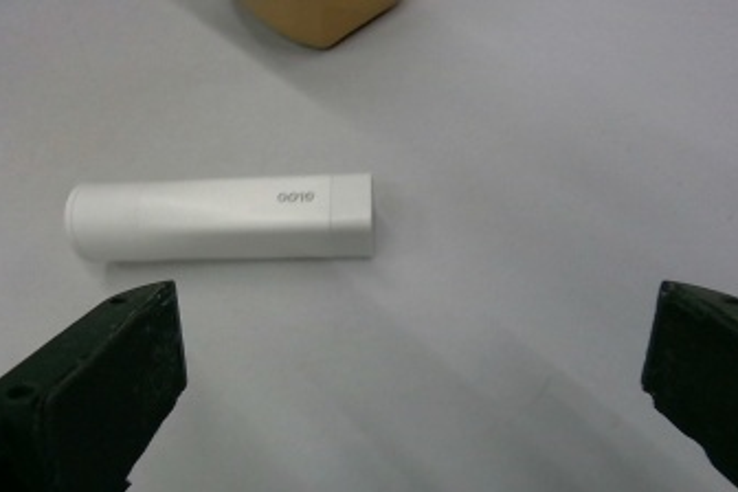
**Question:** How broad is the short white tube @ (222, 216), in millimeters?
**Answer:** 23 mm.

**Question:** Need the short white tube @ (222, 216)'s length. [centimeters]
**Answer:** 8.8 cm.

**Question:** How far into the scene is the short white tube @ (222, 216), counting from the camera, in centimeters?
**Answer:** 13.5 cm.

